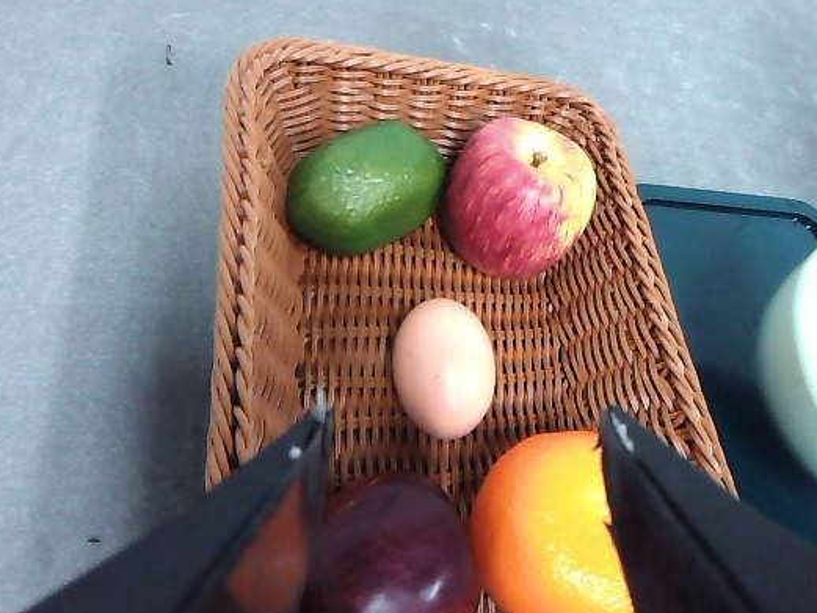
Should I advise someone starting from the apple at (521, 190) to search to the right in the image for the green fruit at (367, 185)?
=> no
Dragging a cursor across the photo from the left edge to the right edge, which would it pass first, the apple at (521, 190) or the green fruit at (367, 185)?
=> the green fruit
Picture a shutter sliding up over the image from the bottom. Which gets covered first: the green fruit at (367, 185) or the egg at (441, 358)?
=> the egg
